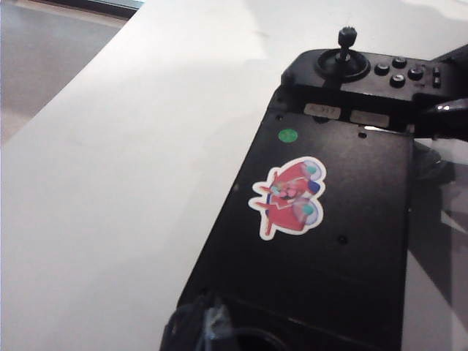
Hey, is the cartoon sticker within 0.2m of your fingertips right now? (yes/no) yes
